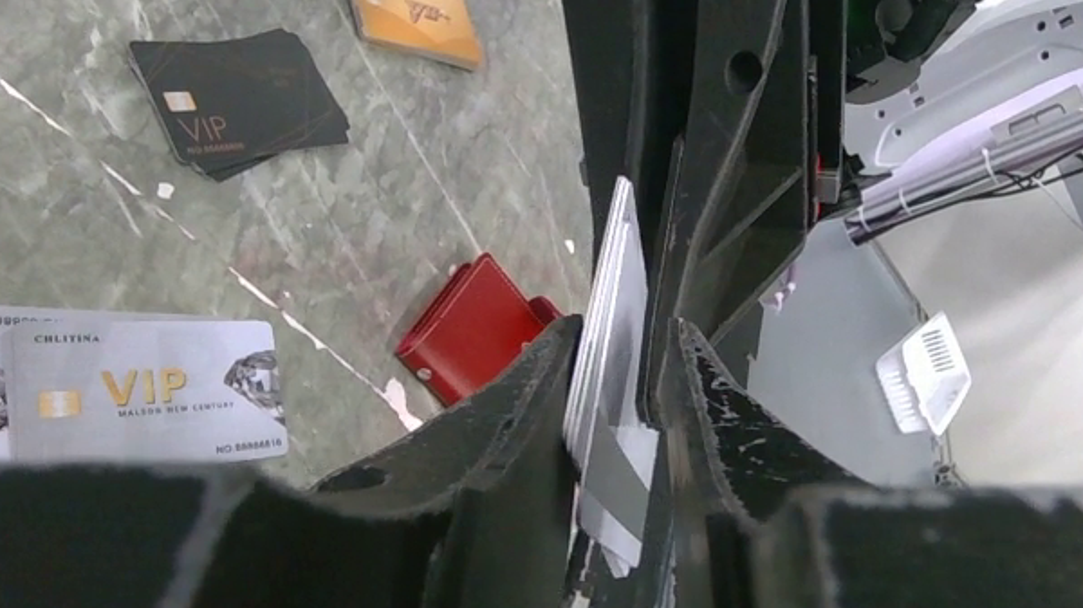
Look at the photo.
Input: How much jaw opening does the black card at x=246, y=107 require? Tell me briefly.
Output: Measured across, the black card at x=246, y=107 comes to 0.057 m.
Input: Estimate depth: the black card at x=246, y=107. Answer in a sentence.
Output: The distance between the lens and the black card at x=246, y=107 is 0.342 m.
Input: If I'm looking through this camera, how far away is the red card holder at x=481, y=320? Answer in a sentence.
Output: The depth of the red card holder at x=481, y=320 is 0.393 m.
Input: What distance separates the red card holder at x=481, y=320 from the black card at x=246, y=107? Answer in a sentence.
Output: distance from the red card holder at x=481, y=320 to the black card at x=246, y=107 is roughly 0.145 m
